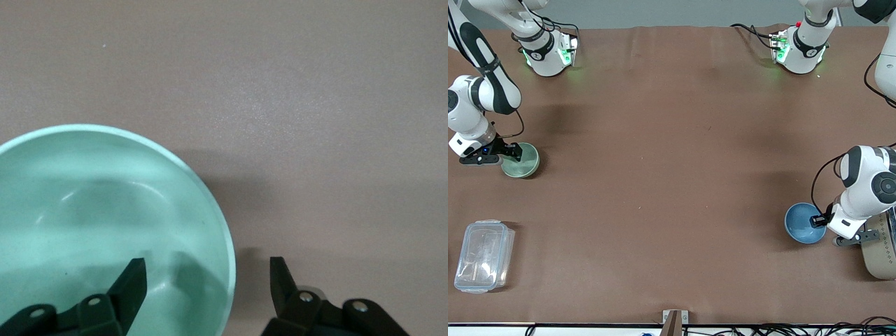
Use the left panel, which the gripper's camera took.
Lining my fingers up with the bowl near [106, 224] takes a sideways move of 6 cm left.
